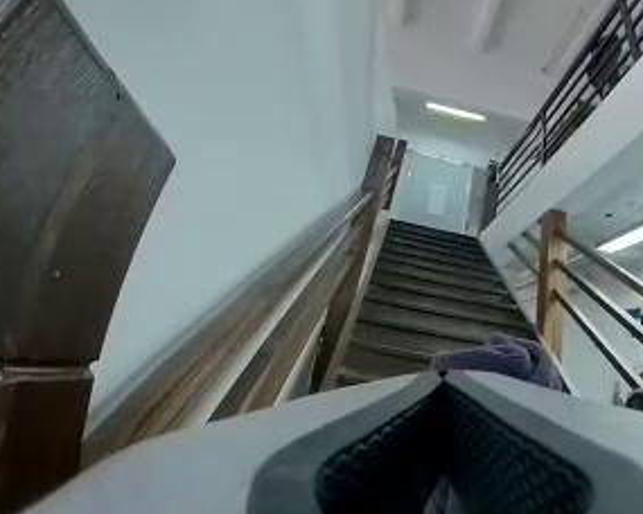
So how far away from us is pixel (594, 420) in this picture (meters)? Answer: approx. 0.058 meters
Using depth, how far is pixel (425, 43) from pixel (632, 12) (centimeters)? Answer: approx. 417.4 centimeters
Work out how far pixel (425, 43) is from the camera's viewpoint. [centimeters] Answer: approx. 489.3 centimeters
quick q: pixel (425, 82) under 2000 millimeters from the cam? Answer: nope
